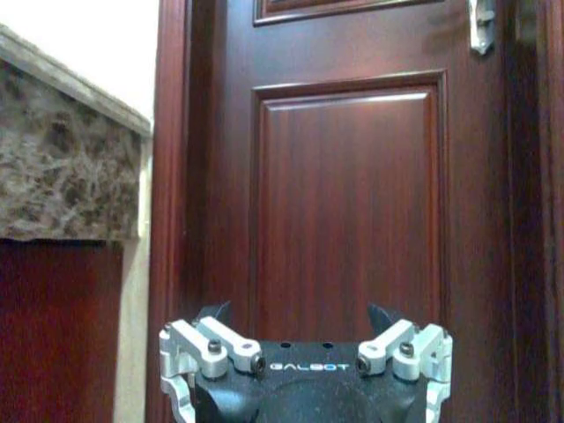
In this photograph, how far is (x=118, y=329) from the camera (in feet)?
2.015

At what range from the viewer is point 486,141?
58.4 centimetres

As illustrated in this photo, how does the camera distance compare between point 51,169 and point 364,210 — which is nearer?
point 51,169

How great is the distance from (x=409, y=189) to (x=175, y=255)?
51.0 cm

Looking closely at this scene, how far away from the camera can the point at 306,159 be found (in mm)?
665

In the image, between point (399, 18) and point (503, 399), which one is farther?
point (399, 18)

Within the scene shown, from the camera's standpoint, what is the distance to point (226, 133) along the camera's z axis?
2.317ft

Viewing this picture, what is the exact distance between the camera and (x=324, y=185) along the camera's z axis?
0.652 m

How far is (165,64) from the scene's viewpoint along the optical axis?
0.624 m

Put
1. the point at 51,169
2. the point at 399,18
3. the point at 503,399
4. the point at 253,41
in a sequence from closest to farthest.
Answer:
the point at 51,169
the point at 503,399
the point at 399,18
the point at 253,41

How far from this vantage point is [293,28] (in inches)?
27.25

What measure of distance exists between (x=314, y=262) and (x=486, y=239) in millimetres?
352

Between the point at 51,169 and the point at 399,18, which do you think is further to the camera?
the point at 399,18

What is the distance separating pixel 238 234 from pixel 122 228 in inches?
9.63

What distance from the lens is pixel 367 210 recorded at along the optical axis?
0.629 metres

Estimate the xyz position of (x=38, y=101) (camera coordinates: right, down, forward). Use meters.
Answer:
(-0.368, -0.123, 0.410)

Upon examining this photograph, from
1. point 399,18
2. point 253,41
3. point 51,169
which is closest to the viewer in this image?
point 51,169

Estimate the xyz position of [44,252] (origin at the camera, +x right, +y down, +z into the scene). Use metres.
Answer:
(-0.399, 0.048, 0.455)

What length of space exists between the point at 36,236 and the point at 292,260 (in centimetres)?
45.7

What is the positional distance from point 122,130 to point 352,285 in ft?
1.768

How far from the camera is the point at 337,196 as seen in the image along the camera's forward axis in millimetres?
645

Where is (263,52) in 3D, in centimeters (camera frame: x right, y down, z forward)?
(-6.4, -30.1, 70.3)

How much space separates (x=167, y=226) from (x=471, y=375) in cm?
66.0
